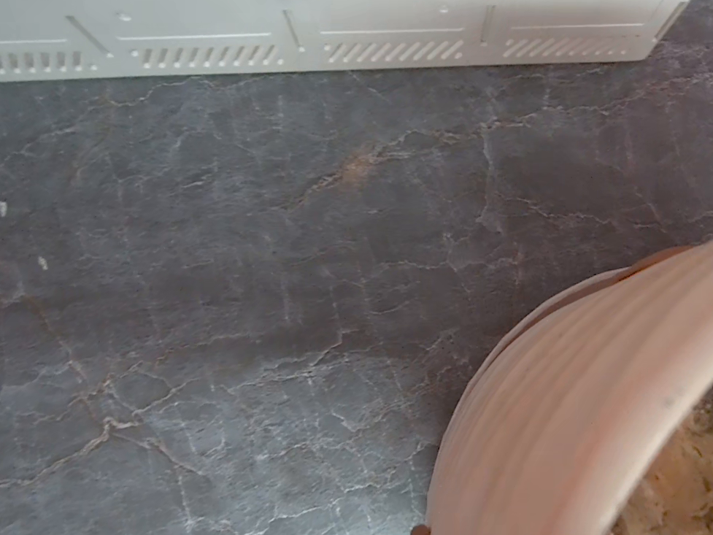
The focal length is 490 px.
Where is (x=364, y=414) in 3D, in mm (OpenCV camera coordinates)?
(5, 62, 219)

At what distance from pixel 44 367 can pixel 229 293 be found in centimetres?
8.3

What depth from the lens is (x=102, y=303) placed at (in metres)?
0.242

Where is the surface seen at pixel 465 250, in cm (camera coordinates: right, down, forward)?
(5.2, -0.7, 22.5)

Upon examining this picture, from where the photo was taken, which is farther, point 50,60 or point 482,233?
point 50,60

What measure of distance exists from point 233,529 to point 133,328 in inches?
3.68

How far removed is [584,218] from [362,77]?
0.401ft

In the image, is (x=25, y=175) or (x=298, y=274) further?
(x=25, y=175)

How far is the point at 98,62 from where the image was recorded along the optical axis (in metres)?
0.246

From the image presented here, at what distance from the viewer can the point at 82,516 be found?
0.750 ft

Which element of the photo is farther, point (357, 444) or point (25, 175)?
point (25, 175)

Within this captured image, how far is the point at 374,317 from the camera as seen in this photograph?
0.739ft

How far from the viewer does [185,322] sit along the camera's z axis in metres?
0.236

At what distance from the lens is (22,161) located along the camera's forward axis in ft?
0.841

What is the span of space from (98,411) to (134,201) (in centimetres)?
8.8

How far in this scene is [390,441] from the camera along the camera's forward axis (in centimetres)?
21.6

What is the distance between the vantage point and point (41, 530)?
9.05 inches

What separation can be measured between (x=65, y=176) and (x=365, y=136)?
0.437 ft

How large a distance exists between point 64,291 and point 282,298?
0.307ft

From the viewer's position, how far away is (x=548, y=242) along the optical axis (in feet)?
0.724

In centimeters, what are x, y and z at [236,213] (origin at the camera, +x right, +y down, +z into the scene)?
(-5.1, -2.1, 24.1)
